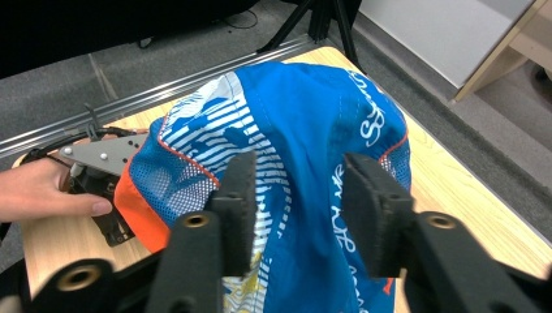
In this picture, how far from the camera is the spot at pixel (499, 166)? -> 119.7cm
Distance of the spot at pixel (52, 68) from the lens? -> 134.7cm
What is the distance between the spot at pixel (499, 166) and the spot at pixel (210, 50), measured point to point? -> 146.4cm
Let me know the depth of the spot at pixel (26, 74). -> 131.2cm
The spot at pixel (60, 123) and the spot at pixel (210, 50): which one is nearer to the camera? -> the spot at pixel (60, 123)
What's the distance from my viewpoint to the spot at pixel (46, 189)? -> 28.7cm
